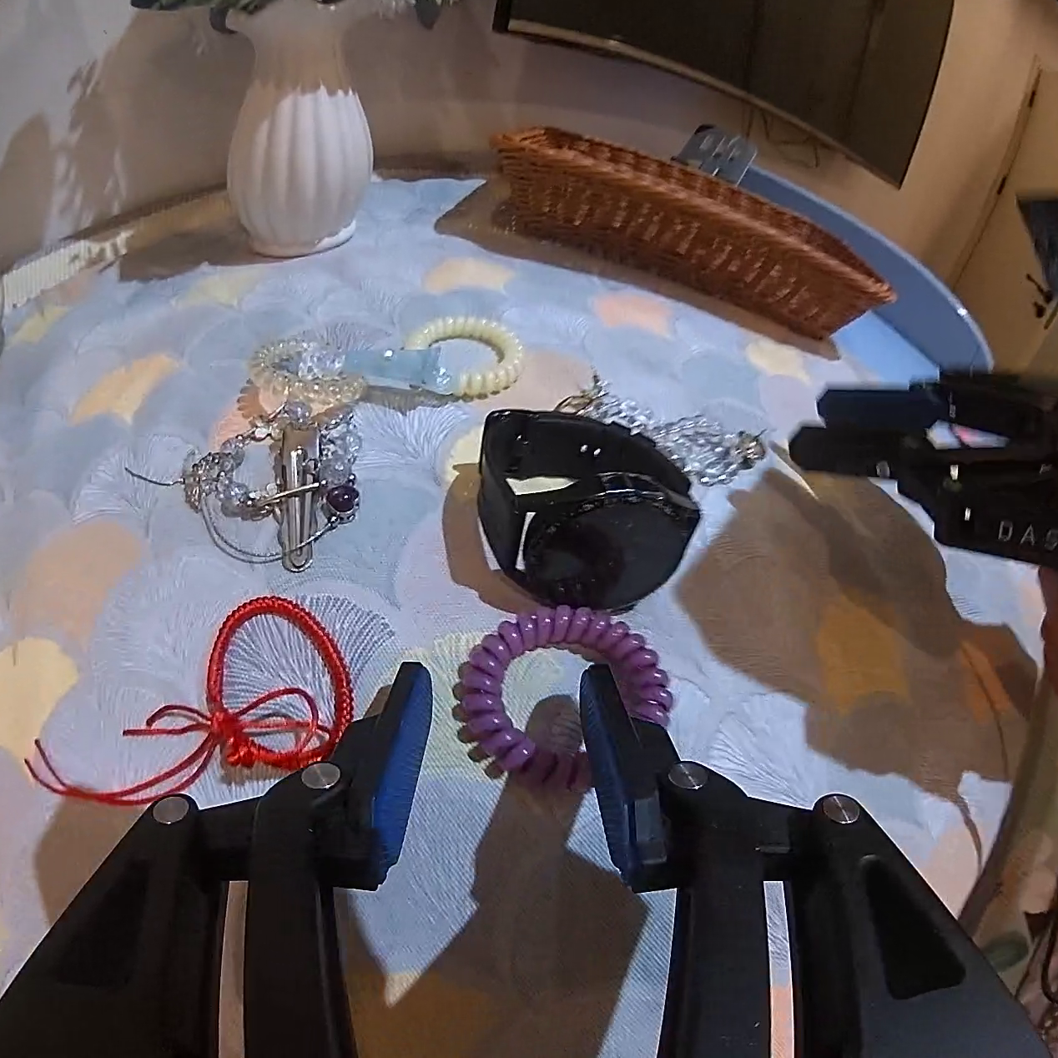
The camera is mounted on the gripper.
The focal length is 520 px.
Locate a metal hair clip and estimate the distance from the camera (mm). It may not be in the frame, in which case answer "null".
(296, 491), 159 millimetres
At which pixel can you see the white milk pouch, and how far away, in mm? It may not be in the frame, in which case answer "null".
null
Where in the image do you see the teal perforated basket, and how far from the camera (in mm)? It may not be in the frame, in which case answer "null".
null
